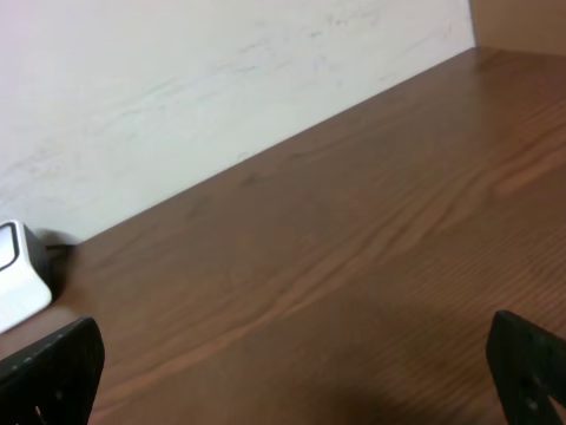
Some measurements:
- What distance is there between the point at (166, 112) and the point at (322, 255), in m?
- 0.333 metres.
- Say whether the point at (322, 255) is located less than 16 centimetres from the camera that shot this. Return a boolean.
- False
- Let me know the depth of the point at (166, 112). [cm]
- 55.1 centimetres.
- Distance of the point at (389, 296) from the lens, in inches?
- 11.7 inches.
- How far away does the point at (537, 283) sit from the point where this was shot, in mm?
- 258 millimetres.
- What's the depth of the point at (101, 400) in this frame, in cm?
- 32.0 centimetres.
